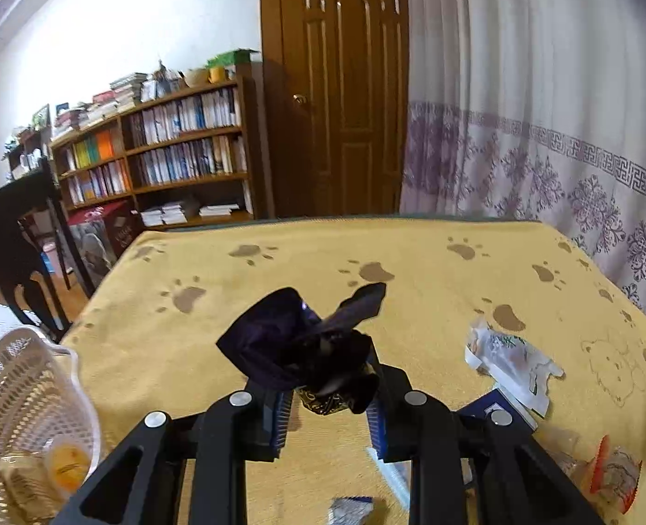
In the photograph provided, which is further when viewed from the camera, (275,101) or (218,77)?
(275,101)

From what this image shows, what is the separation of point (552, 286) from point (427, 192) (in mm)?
1094

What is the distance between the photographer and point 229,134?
4.465ft

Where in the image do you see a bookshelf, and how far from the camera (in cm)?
(176, 152), 142.0 cm

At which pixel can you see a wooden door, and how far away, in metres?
[352,96], 1.404 metres

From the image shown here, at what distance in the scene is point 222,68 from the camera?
113.5 centimetres

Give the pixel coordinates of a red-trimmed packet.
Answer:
(613,473)

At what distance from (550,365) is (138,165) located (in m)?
1.995

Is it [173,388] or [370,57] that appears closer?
[173,388]

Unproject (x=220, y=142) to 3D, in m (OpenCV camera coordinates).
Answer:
(-0.556, -0.655, 1.387)

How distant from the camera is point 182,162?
4.776 ft

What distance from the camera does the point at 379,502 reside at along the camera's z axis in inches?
5.20

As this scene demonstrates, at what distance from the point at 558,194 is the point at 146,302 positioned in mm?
826

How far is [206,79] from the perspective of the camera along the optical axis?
1167mm

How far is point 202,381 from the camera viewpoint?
0.696ft

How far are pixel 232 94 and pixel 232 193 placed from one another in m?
0.609

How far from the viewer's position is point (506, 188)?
0.767 meters

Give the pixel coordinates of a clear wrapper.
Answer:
(509, 360)

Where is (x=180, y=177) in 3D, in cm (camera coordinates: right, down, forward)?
(-85.2, -51.5, 150.3)

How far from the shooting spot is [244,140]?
133.4 centimetres

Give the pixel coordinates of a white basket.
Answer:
(14, 388)

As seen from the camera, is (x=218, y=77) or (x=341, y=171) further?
(x=341, y=171)
